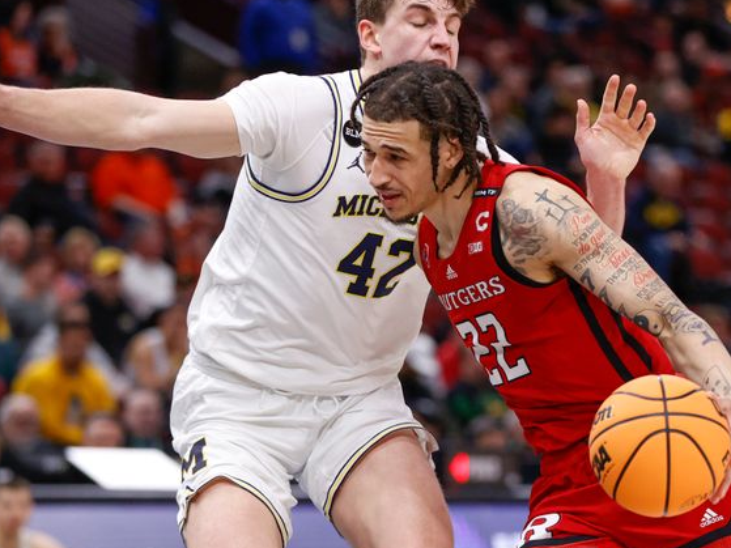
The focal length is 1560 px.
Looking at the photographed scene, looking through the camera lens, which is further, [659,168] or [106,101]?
[659,168]

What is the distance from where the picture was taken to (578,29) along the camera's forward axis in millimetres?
20276

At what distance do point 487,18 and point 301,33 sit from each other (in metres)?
5.17

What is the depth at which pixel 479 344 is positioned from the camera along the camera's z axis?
4.61 m

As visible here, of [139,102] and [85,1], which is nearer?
[139,102]

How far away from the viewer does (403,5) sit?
491cm

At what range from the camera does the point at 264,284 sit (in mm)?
5005

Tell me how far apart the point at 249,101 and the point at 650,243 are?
34.3 feet

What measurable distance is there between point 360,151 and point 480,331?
2.41 feet

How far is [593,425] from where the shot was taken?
4282 millimetres

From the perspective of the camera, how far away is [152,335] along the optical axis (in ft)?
34.9

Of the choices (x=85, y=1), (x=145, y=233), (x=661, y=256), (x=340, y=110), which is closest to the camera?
(x=340, y=110)

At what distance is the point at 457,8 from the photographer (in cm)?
498

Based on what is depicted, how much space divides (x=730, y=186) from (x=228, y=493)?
582 inches

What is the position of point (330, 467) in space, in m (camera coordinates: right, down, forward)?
(-0.11, 0.61, 4.96)

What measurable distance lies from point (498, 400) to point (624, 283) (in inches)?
310

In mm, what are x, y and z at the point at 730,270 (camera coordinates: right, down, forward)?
(4007, -43, 17106)

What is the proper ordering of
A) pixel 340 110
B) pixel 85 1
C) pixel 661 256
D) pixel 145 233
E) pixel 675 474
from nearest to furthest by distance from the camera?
pixel 675 474, pixel 340 110, pixel 145 233, pixel 661 256, pixel 85 1

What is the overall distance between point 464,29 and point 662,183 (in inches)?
159

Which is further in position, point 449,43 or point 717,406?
point 449,43

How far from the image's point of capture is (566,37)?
65.3ft

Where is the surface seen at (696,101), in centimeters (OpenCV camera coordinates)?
(424, -221, 1992)

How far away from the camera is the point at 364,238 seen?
16.2 ft
